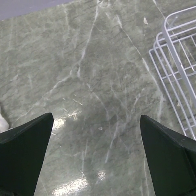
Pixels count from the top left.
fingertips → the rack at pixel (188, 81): 0.155 m.
